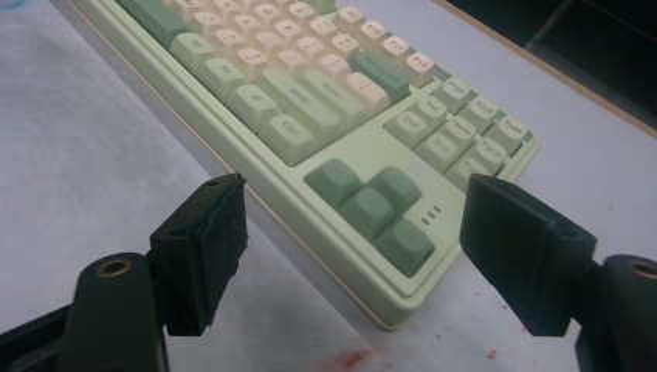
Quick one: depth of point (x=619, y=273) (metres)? 0.060 metres
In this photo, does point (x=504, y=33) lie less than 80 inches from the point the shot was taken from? Yes
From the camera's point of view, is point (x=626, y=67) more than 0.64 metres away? Yes
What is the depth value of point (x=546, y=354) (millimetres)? 145 millimetres
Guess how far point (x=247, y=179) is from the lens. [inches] 5.8 inches
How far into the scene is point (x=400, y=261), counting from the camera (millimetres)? 124 millimetres
